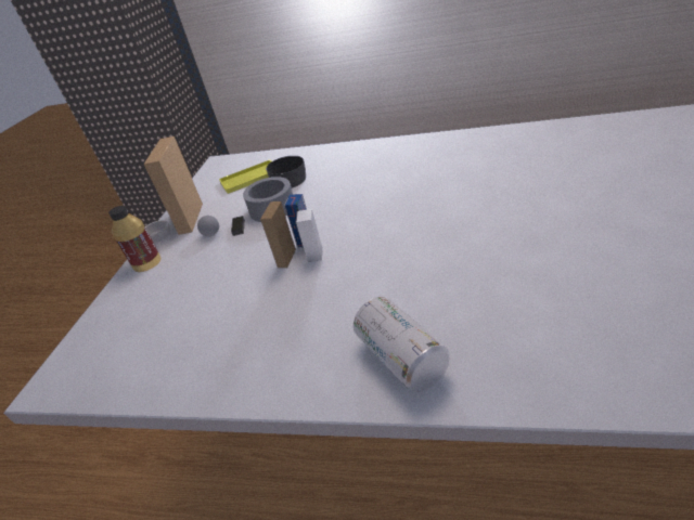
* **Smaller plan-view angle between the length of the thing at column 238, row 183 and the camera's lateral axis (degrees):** 27
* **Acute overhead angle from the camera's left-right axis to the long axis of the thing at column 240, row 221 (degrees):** 82
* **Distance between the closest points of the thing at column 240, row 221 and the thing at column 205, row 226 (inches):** 1
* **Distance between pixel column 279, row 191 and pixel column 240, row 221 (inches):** 4
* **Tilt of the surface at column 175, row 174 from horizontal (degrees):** 90
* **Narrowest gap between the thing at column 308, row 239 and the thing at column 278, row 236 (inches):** 1
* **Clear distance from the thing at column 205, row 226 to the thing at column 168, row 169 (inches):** 1
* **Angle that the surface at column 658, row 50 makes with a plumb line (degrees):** 0
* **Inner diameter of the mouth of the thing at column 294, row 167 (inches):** 3
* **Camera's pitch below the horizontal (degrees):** 37
